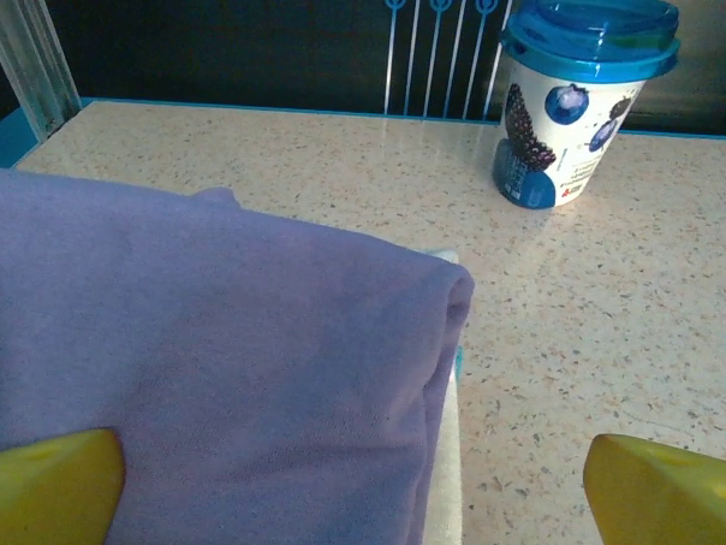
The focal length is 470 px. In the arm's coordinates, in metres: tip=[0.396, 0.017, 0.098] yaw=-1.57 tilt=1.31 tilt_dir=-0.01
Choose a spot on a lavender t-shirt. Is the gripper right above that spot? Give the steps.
Lavender t-shirt: at (198, 349)
Where the gripper would land: (349, 466)
Error right in the image ≈ -0.033 m
Error up in the image ≈ 0.018 m
Image right, in the arm's axes = (cos(yaw), sin(yaw)) = (cos(-1.57), sin(-1.57)) = (0.001, -1.000)
Image up, in the arm's axes = (-sin(yaw), cos(yaw)) = (1.000, 0.001)
Move = error right × image right + error up × image up = -0.033 × (0.001, -1.000) + 0.018 × (1.000, 0.001) = (0.018, 0.033) m
Goal = tip + move = (0.396, 0.017) + (0.018, 0.033) = (0.414, 0.050) m
Length of the move = √(0.018² + 0.033²) = 0.038 m
Lined up (within 0.02 m)? 0.038 ≥ 0.02, so no
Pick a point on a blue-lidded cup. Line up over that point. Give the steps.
Blue-lidded cup: at (584, 101)
Where the gripper would land: (349, 466)
Error right in the image ≈ 0.125 m
Error up in the image ≈ 0.210 m
Image right, in the arm's axes = (cos(yaw), sin(yaw)) = (cos(-1.57), sin(-1.57)) = (0.001, -1.000)
Image up, in the arm's axes = (-sin(yaw), cos(yaw)) = (1.000, 0.001)
Move = error right × image right + error up × image up = 0.125 × (0.001, -1.000) + 0.210 × (1.000, 0.001) = (0.210, -0.125) m
Goal = tip + move = (0.396, 0.017) + (0.210, -0.125) = (0.606, -0.108) m
Length of the move = √(0.210² + (-0.125)²) = 0.244 m
Lined up already (within 0.02 m)? 0.244 ≥ 0.02, so no
